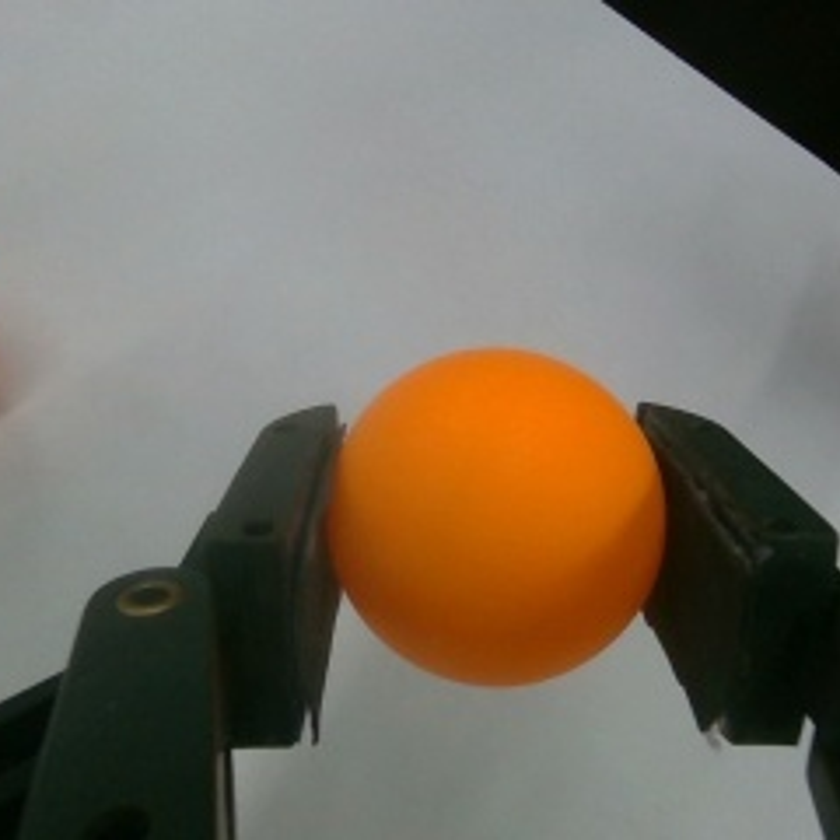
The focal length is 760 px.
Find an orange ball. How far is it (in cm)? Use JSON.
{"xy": [498, 498], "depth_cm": 6.7}
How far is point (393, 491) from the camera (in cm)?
7.1
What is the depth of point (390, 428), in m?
0.074
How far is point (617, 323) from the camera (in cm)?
28.9
